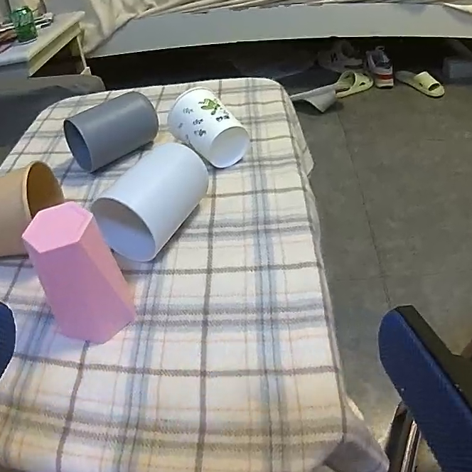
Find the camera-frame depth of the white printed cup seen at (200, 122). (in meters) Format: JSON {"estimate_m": 0.472}
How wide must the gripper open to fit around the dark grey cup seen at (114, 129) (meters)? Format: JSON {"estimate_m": 0.066}
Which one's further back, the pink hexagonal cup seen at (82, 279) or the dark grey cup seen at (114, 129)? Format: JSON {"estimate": "dark grey cup"}
